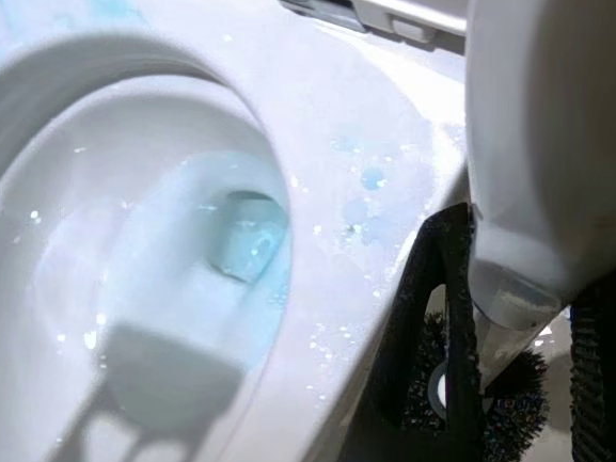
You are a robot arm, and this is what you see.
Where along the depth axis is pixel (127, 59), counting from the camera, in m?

Depth: 0.495 m.

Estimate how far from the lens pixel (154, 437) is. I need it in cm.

Somewhere near 56.9 cm.

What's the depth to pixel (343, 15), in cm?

I'd estimate 38.9 cm.

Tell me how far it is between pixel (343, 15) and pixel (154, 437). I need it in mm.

Estimated: 362 mm.

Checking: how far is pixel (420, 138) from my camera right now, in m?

I'd estimate 0.378 m.

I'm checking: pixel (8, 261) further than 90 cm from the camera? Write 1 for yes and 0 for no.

0

